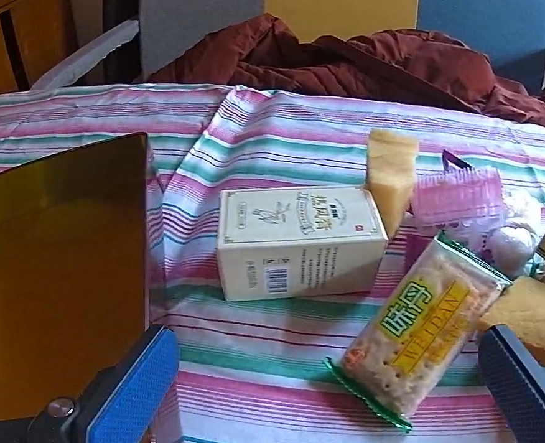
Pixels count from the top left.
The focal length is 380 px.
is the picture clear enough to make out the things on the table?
yeah, it's fairly sharp and well lit, though a bit grainy.

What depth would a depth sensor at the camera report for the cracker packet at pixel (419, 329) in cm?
18.7 centimeters

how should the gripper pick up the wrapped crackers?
gently, so they don't crumble

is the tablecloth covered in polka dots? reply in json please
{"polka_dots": false, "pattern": "stripes"}

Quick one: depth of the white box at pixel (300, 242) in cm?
21.3 centimeters

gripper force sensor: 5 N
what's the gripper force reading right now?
the gripper force sensor reads 5 N.

